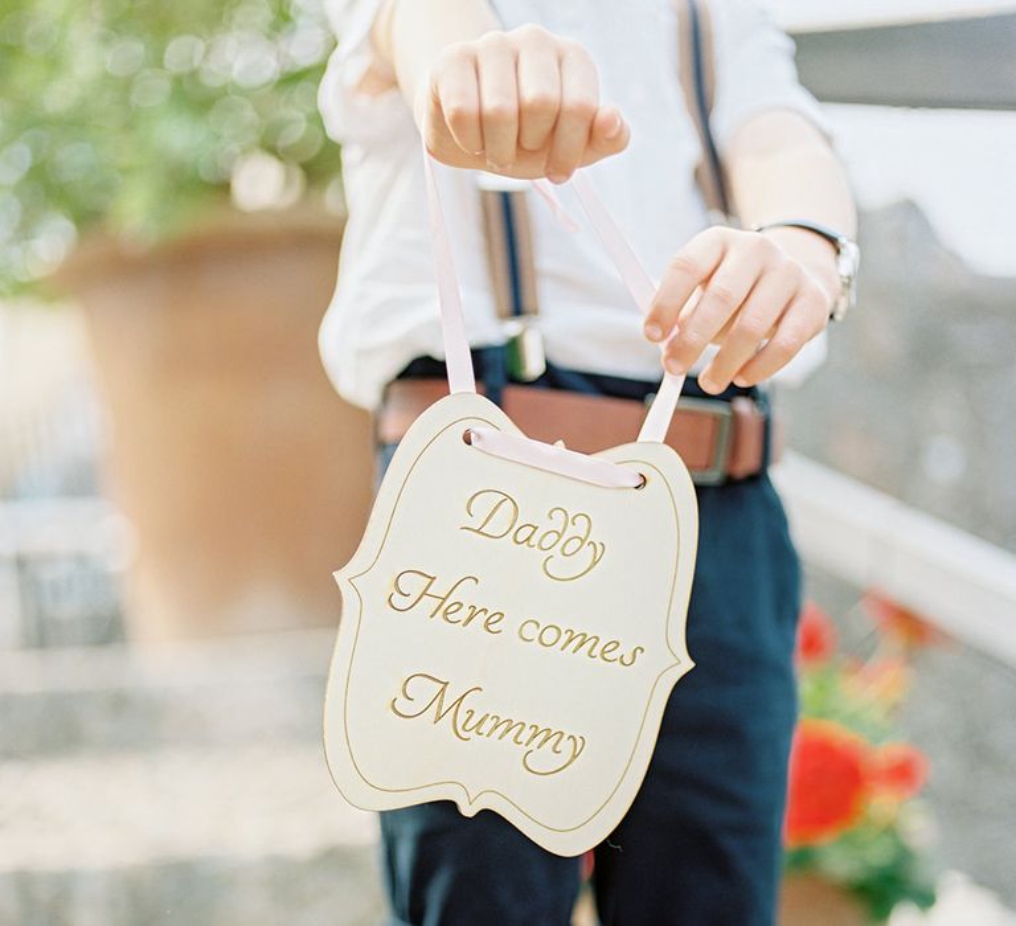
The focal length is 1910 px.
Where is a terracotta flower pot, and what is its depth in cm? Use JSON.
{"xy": [228, 425], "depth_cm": 200.1}
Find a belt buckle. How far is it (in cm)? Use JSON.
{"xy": [720, 439], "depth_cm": 106.6}
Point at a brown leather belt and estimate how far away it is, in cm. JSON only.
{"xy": [610, 422], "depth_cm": 105.2}
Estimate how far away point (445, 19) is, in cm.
97.3
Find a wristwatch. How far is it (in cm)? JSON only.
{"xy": [842, 261], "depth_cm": 100.0}
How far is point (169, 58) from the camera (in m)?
2.08
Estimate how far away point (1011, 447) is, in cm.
207.1
